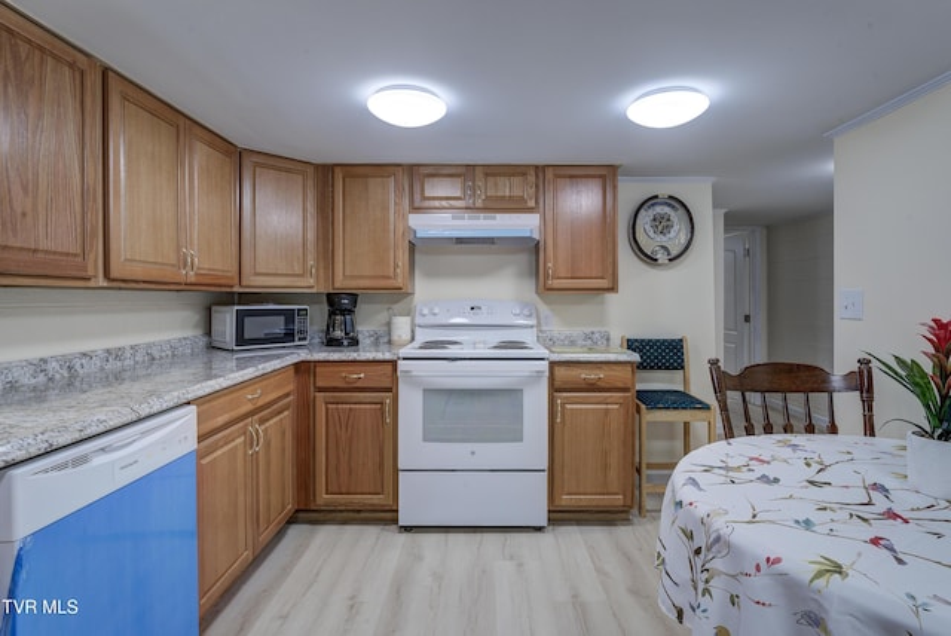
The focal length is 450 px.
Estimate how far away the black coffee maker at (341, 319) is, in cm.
276.6
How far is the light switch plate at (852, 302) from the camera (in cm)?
214.3
